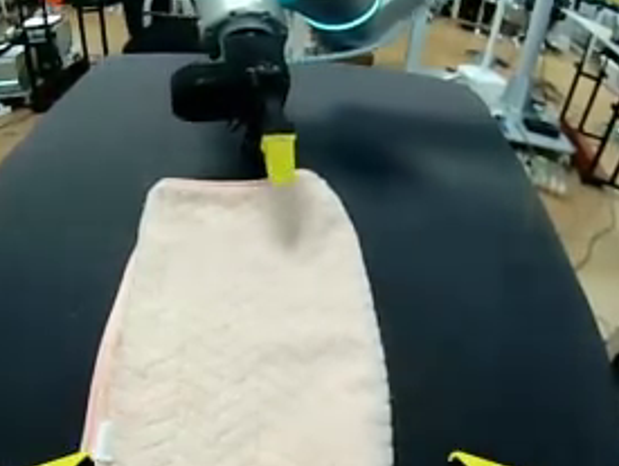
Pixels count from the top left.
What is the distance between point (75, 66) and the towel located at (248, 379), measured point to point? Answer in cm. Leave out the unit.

265.8

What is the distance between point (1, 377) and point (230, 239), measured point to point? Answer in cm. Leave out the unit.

21.5

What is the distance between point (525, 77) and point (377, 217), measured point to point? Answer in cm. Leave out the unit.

208.7

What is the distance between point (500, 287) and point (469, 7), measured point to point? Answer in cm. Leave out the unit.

413.6

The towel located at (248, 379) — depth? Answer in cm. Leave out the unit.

29.4

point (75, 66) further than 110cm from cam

yes

